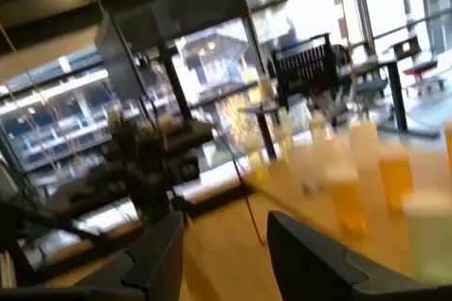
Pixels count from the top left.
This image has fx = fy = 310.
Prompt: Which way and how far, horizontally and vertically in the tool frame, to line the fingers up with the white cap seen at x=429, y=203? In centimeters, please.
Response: It's 12.9cm to the right and 2.9cm down in the gripper's frame.

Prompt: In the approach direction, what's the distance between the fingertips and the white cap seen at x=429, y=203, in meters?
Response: 0.072m or so.

